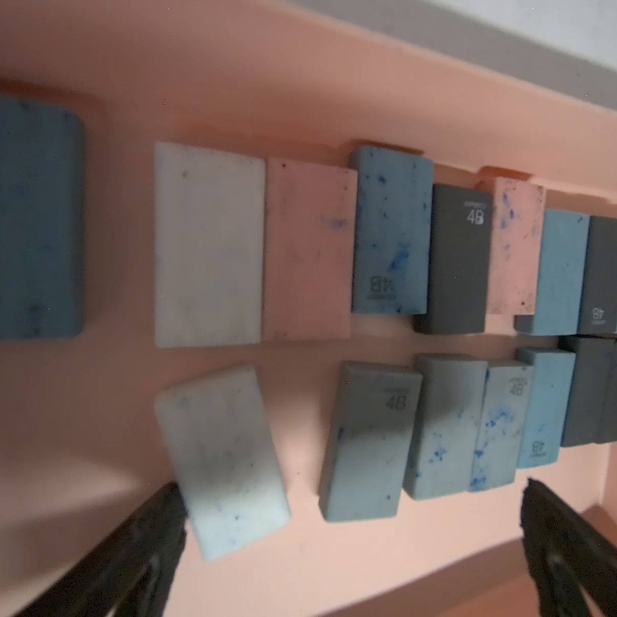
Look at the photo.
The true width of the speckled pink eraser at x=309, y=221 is 25 millimetres.
